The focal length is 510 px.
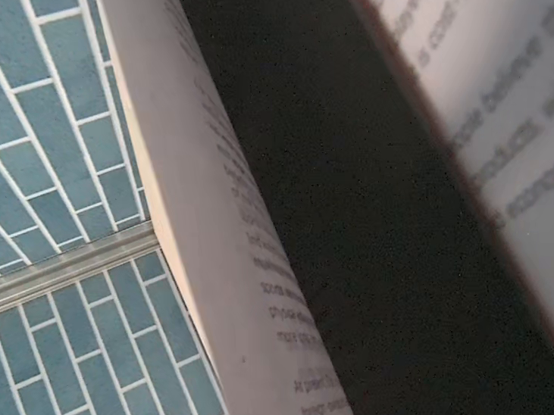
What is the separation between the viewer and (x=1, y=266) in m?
0.704

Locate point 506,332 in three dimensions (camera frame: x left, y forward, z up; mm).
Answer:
(-37, 78, -19)

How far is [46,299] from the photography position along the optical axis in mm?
742

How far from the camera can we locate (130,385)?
2.291ft

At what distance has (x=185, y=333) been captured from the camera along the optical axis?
739 millimetres

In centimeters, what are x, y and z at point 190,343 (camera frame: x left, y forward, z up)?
(12.4, 73.3, -19.1)

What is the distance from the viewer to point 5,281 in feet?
2.385

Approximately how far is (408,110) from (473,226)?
2.1cm

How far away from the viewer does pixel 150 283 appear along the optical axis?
30.26 inches

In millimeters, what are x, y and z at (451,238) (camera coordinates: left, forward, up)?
(-30, 86, -6)

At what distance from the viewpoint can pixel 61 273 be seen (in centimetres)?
74.4

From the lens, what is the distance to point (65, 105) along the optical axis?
538 millimetres

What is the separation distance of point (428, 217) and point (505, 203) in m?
0.019

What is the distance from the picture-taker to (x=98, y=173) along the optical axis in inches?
25.35
